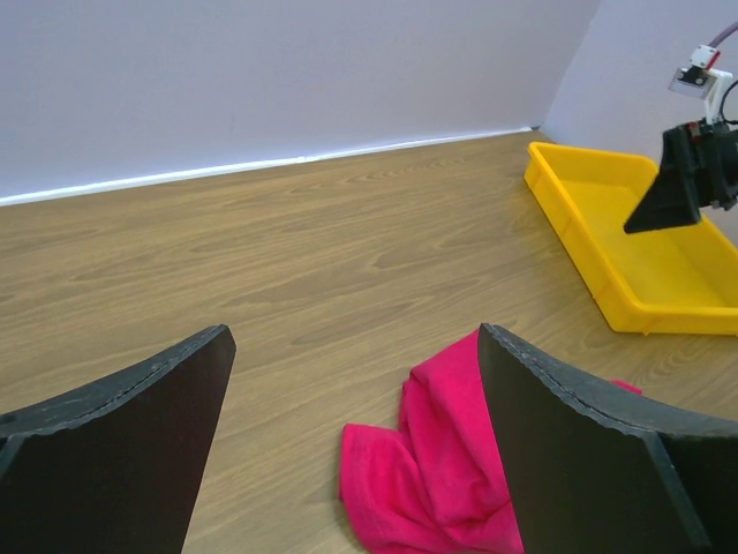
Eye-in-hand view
### Looking at the gripper, is the fabric located at (423,489) off to its left or its right?
Right.

